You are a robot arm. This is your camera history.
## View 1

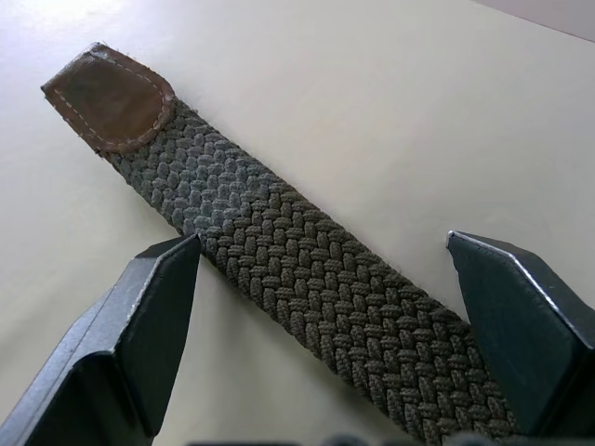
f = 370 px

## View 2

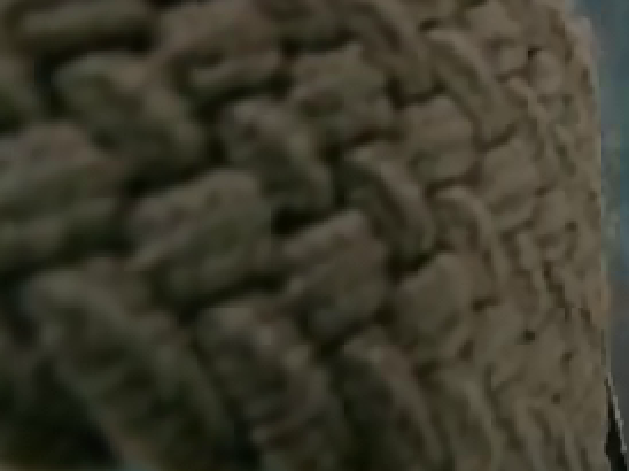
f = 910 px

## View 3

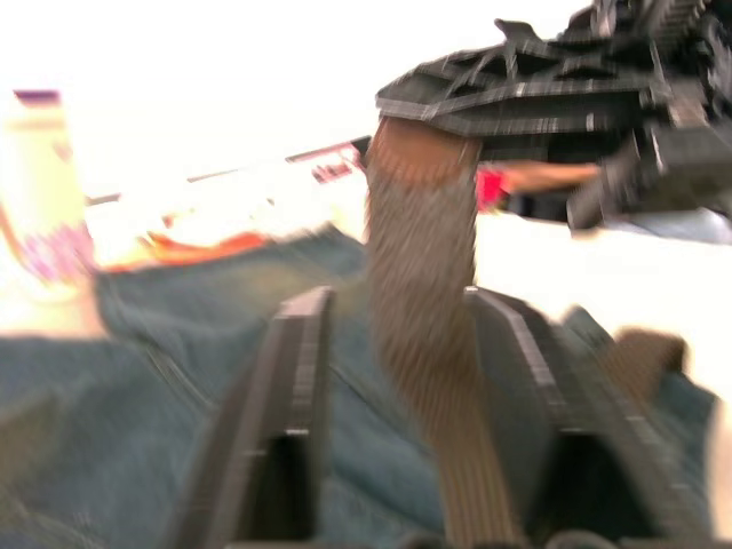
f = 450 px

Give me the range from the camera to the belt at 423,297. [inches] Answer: 4.9
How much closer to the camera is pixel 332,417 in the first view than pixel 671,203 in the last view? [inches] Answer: 1.1
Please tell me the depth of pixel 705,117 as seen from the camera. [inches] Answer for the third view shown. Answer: 4.4
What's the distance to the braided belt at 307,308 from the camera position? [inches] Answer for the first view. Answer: 3.4
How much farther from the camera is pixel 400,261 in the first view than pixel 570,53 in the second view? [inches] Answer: 1.6
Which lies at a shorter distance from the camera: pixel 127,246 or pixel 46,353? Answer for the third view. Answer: pixel 46,353
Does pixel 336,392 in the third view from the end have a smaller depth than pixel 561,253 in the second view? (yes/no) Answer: No.
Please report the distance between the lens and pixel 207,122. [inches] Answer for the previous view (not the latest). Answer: 2.0
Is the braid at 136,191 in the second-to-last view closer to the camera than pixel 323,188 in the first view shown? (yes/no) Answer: Yes.
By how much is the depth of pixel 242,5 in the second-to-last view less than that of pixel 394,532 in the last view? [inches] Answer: 5.5
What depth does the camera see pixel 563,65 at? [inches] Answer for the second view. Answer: 2.5
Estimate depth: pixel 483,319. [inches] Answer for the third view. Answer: 3.7
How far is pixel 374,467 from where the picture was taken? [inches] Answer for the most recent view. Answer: 8.7
